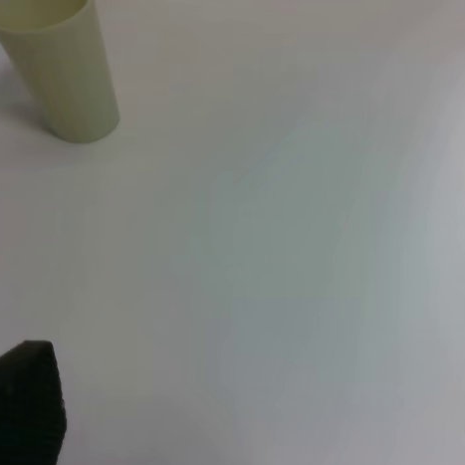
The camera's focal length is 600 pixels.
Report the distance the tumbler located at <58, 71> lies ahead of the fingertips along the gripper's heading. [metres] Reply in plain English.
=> The remaining forward travel before the fingers are even with the tumbler located at <58, 71> is 0.273 m.
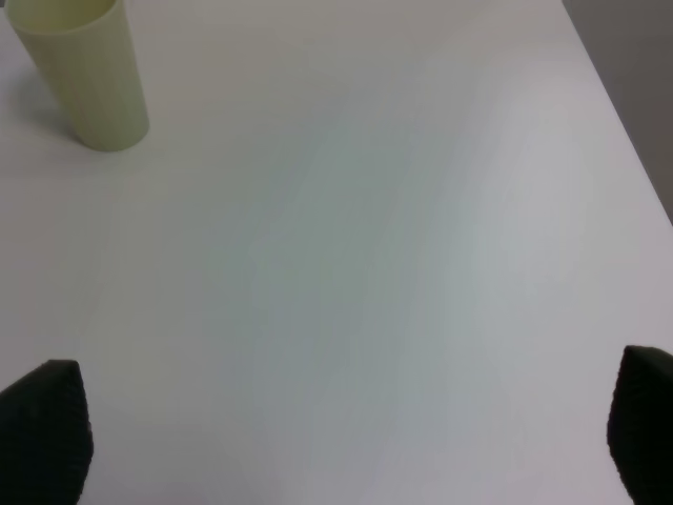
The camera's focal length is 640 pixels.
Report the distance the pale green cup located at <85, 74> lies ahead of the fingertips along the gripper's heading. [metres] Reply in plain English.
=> The remaining forward travel before the fingers are even with the pale green cup located at <85, 74> is 0.272 m.
